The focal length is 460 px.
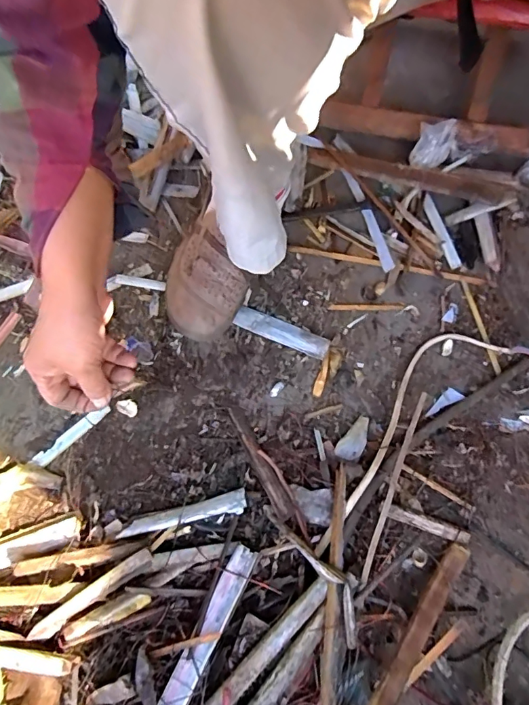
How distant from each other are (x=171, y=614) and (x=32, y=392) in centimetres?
28.0

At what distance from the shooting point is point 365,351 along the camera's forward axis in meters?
0.510

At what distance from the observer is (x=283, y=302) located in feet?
1.758

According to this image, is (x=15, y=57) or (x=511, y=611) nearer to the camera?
(x=15, y=57)

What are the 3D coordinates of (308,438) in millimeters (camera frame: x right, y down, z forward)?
(46, 90, 482)

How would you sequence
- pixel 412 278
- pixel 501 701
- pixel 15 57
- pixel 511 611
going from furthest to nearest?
pixel 412 278, pixel 511 611, pixel 501 701, pixel 15 57

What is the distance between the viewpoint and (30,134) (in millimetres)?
313

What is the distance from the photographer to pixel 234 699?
0.380m

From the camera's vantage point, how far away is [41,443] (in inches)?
19.63

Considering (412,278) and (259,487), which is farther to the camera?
(412,278)

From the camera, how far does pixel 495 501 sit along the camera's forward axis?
0.449 meters

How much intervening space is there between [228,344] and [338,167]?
0.872ft

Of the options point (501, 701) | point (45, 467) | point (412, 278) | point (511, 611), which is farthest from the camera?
point (412, 278)

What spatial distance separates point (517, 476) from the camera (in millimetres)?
457

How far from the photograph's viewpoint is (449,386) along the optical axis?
0.494m

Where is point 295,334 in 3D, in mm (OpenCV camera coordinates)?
(34, -20, 511)

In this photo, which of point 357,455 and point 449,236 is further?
point 449,236

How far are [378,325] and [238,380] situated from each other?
0.169 meters

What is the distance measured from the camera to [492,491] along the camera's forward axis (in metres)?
0.451

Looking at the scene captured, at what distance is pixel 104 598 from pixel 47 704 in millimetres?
82

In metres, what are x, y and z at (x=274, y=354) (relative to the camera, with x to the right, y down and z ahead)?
(0.011, 0.002, 0.514)

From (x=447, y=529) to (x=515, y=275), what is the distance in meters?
0.296

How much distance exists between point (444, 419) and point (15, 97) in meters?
0.451
